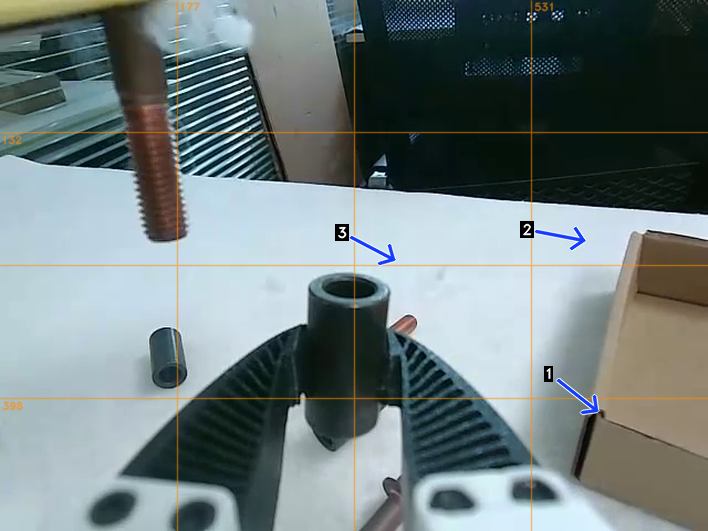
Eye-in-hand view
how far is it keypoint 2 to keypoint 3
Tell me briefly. Just about 142 millimetres.
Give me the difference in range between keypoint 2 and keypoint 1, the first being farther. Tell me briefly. Just about 182 millimetres.
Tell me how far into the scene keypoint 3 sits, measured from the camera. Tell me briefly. It's 367 millimetres away.
